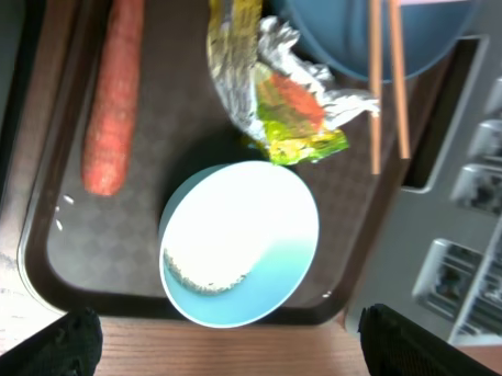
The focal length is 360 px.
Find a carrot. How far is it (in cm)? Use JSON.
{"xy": [113, 109], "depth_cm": 20.0}
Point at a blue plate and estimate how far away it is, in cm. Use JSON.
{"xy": [331, 21], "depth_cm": 27.2}
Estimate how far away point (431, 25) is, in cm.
27.5
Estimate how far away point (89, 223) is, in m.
0.236
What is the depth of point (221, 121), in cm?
25.8
